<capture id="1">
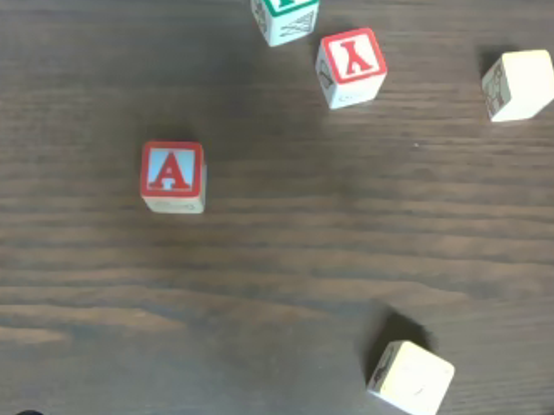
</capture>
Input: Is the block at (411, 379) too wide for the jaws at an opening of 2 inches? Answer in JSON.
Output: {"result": false}
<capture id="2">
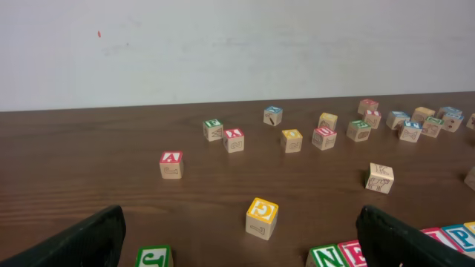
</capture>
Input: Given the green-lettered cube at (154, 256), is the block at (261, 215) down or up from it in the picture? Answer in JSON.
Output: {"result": "up"}
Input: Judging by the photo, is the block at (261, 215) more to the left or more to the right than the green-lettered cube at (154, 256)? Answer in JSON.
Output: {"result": "right"}
